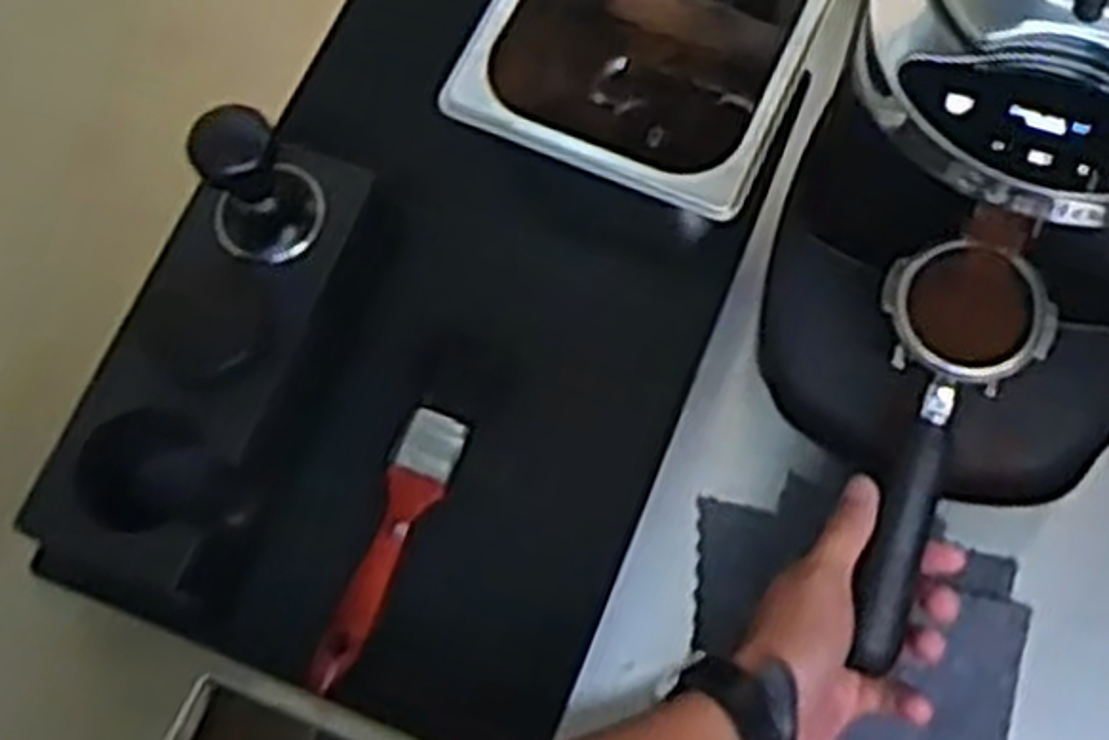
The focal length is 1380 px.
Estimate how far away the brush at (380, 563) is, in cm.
74.8
